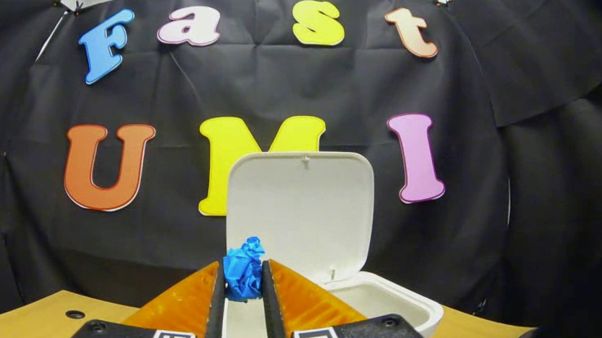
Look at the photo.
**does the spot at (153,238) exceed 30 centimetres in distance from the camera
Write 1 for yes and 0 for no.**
1

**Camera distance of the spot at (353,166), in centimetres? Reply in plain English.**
The estimated depth of the spot at (353,166) from the camera is 30.5 centimetres.

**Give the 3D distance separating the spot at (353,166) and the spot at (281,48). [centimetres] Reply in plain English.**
The spot at (281,48) lies at a distance from the spot at (353,166) of about 60.3 centimetres.

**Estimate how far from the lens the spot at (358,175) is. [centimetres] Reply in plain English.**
The spot at (358,175) appears at a camera distance of 30.8 centimetres.

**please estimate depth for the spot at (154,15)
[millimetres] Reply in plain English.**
Along the camera's viewing axis, the spot at (154,15) is 651 millimetres out.

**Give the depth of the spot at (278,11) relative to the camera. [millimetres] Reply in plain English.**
The z-distance from the camera to the spot at (278,11) is 740 millimetres.

